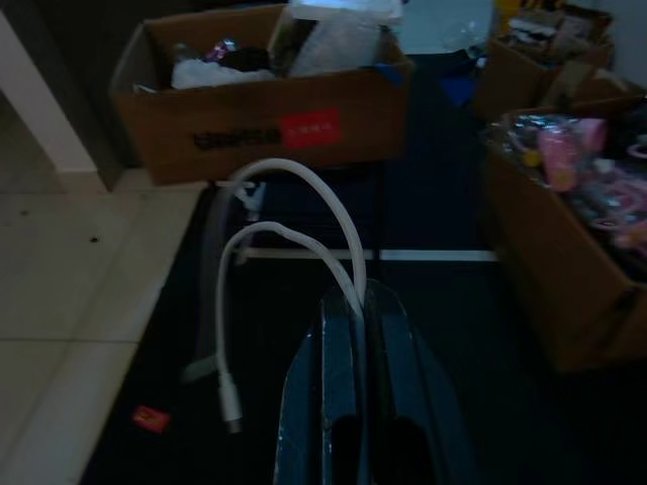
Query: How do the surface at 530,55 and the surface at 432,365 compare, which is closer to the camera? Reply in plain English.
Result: It looks like the surface at 432,365 is nearer.
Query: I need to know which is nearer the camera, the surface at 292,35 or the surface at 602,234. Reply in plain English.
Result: The surface at 602,234 is nearer the lens.
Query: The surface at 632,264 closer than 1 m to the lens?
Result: Yep
